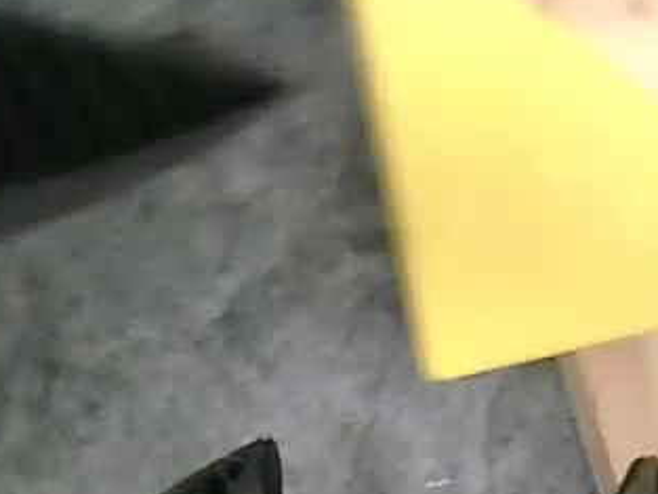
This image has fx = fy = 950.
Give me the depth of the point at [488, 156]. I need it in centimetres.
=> 13.2cm
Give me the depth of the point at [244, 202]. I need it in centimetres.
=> 14.3cm
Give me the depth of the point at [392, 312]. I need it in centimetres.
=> 14.5cm
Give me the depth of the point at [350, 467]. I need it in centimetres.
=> 14.2cm
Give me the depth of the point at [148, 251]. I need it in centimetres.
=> 14.1cm
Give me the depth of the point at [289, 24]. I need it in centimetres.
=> 14.6cm
